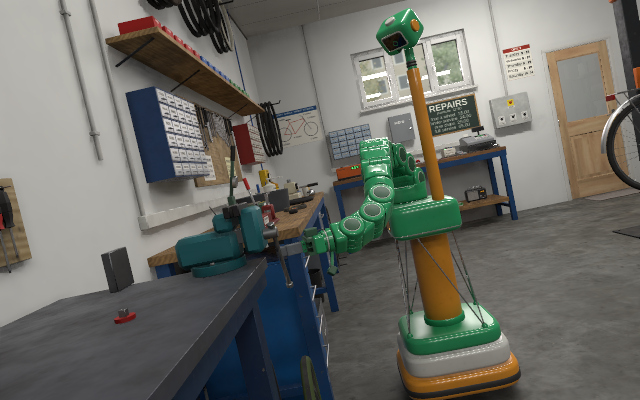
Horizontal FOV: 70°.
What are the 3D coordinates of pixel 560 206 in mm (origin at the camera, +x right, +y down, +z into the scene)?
(3099, 84, 5869)

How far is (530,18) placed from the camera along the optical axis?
19.725 ft

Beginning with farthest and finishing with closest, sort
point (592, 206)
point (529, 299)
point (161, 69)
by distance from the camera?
point (592, 206) > point (529, 299) > point (161, 69)

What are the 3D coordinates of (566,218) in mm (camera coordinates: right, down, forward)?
(2751, 206, 5083)

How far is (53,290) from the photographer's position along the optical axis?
4.306 feet

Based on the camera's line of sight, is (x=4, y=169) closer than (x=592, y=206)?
Yes

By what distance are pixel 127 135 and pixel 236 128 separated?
2.19 m

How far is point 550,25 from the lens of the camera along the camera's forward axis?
6.01 metres

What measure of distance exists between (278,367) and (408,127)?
181.21 inches

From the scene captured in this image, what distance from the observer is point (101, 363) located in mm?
656

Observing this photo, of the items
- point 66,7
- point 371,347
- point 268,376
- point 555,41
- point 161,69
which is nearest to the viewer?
point 268,376

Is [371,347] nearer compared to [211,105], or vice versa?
[371,347]

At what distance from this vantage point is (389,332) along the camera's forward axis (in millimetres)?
2884

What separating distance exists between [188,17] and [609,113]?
5.51 metres

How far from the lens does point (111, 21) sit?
208.1 cm

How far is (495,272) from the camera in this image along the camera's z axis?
3660mm

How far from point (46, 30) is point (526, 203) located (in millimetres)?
5981

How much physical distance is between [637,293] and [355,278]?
234.1cm

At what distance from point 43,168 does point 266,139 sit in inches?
164.58

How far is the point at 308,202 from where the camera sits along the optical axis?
11.196 feet

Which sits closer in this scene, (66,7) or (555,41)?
(66,7)

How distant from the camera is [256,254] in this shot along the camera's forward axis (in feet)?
7.66

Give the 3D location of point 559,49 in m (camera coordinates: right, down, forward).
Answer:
(3.164, -1.988, 6.017)
